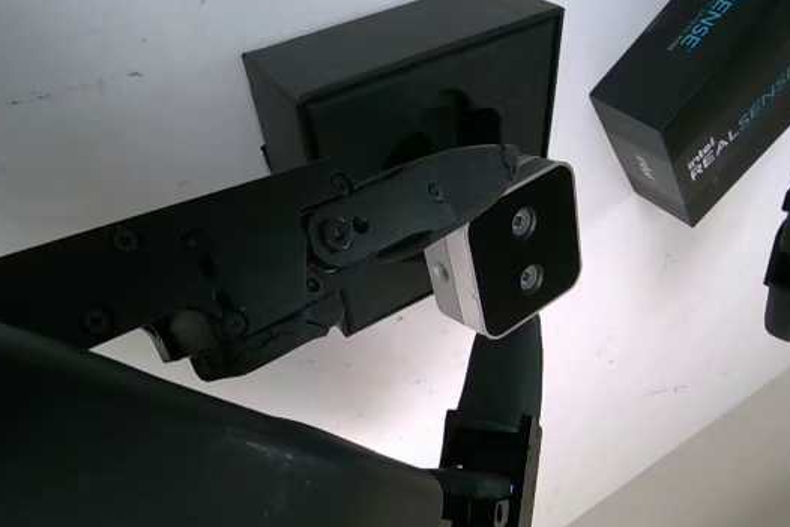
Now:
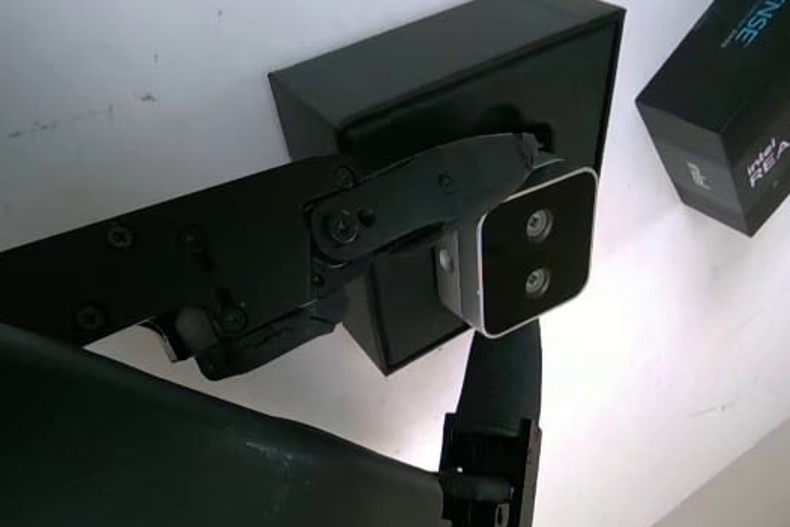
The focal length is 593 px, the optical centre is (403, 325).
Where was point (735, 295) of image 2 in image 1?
[687, 282]
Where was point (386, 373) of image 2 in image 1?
[347, 334]
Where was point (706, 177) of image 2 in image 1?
[652, 170]
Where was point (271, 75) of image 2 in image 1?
[244, 55]
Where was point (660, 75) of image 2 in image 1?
[612, 73]
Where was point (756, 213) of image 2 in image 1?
[696, 206]
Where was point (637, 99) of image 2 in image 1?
[591, 94]
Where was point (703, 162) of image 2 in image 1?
[649, 156]
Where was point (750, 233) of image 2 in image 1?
[692, 224]
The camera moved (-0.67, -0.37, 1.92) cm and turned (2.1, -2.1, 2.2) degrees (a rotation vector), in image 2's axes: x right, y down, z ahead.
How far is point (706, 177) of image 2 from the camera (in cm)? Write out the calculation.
In image 1: (652, 170)
Lens distortion: small
Without the rotation = (652, 170) rotated by (-2.1, 2.1, -2.2) degrees = (670, 181)
Parallax in x = 670 - 706 = -36 px
Pixels from centre = 670 - 403 = 267 px
Depth = (focal length * move right - pixels from centre * move ahead) / parallax = (593 * (-0.67) - 267 * 1.92) / (-36) = (-397.31 - 512.64) / (-36) = -909.95 / (-36) = 25.3 cm
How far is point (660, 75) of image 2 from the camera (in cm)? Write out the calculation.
In image 1: (612, 73)
Lens distortion: small
Without the rotation = (612, 73) rotated by (-2.1, 2.1, -2.2) degrees = (624, 87)
Parallax in x = 624 - 660 = -36 px
Pixels from centre = 624 - 403 = 221 px
Depth = (focal length * move right - pixels from centre * move ahead) / parallax = (593 * (-0.67) - 221 * 1.92) / (-36) = (-397.31 - 424.32) / (-36) = -821.63 / (-36) = 22.8 cm
